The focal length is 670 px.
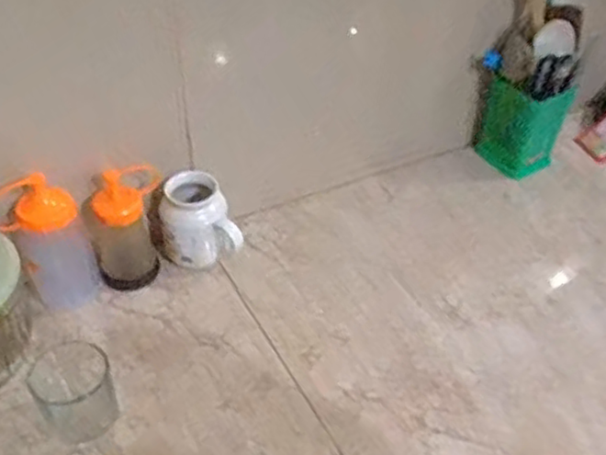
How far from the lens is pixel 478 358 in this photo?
792mm

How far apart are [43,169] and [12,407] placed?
277mm

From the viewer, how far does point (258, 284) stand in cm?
87.4

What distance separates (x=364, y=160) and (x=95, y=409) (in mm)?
545

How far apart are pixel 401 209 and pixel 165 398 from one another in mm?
434

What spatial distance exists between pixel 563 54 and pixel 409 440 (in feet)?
1.995

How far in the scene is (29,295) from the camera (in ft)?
2.683

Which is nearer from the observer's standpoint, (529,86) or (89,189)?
(89,189)

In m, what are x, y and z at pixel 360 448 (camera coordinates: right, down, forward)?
(0.060, 0.231, 0.697)

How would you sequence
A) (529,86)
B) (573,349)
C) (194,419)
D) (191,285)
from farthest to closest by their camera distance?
(529,86), (191,285), (573,349), (194,419)

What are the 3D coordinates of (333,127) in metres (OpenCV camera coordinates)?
(0.049, -0.155, 1.051)

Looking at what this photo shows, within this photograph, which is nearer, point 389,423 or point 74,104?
point 389,423

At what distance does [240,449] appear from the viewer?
0.698 m

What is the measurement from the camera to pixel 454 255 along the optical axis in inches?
35.60

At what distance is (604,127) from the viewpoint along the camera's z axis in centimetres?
110.2

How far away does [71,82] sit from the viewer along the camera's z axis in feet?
2.630

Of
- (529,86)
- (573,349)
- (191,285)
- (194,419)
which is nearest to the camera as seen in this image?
(194,419)

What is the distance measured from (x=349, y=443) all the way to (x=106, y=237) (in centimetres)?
38.5

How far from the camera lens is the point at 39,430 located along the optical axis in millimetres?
706

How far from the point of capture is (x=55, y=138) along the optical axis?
0.821 meters

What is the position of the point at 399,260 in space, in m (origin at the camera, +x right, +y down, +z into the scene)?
(0.131, 0.045, 0.903)

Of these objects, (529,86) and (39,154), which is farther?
(529,86)

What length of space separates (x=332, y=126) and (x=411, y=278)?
0.975 ft
